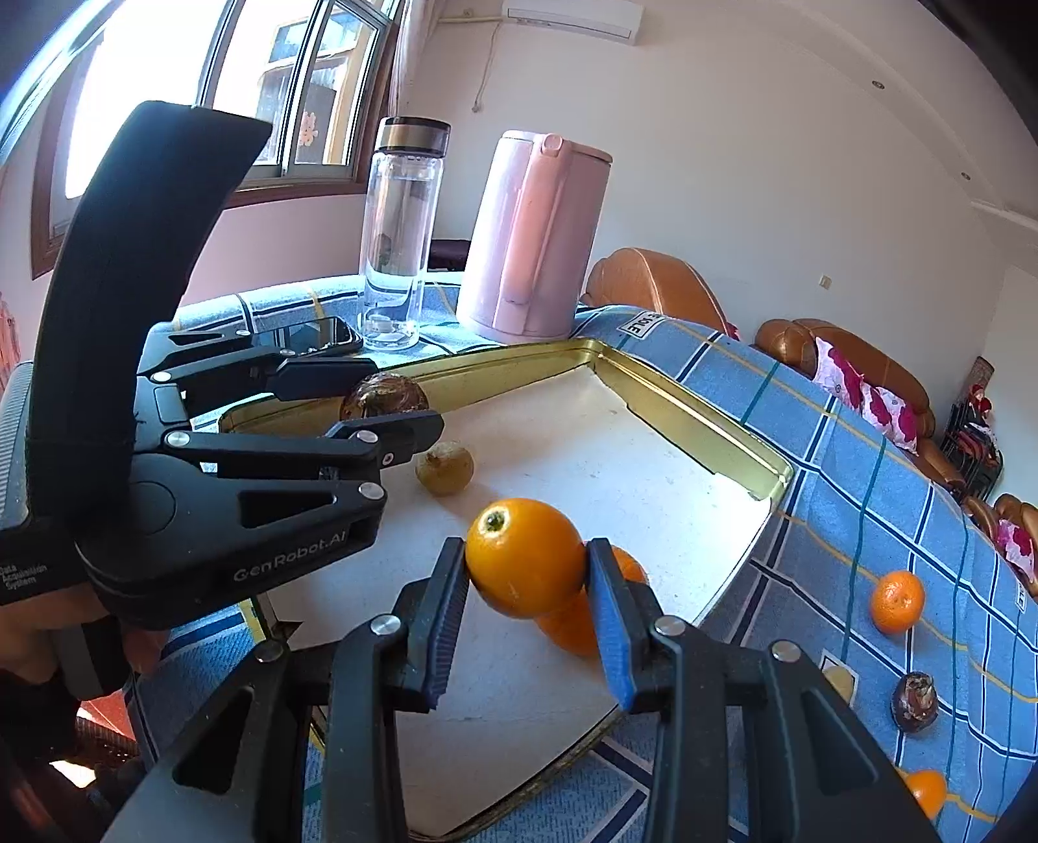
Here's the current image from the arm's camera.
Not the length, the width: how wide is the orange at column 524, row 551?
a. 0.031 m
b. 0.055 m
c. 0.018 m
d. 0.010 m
a. 0.031 m
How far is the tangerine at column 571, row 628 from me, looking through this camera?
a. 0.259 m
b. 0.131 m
b. 0.131 m
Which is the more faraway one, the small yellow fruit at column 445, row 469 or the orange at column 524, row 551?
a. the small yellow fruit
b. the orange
a. the small yellow fruit
